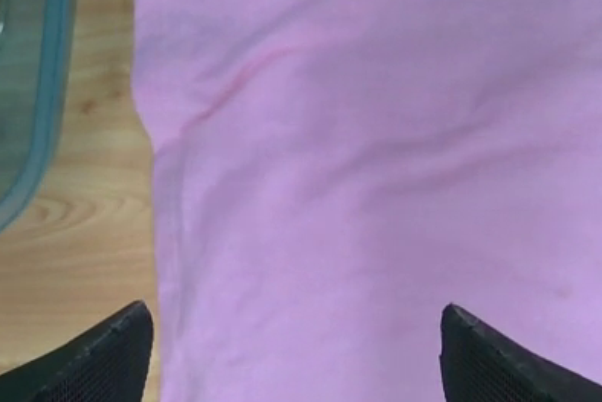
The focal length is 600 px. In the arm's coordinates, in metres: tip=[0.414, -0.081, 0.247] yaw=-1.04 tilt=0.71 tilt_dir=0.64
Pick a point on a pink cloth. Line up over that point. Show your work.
Pink cloth: at (535, 149)
Going straight down, the gripper lands at: (331, 215)
Error right in the picture ~ 0.123 m
Error up in the picture ~ 0.044 m
Picture right, in the arm's axes = (cos(yaw), sin(yaw)) = (cos(-1.04), sin(-1.04)) = (0.506, -0.862)
Picture up, in the arm's axes = (-sin(yaw), cos(yaw)) = (0.862, 0.506)
Move = error right * picture right + error up * picture up = 0.123 * (0.506, -0.862) + 0.044 * (0.862, 0.506) = (0.100, -0.084) m
Goal = tip + move = (0.414, -0.081) + (0.100, -0.084) = (0.514, -0.165) m
Length of the move = sqrt(0.100**2 + (-0.084)**2) = 0.131 m
Lined up before the move (within 0.02 m)? 0.131 >= 0.02, so no
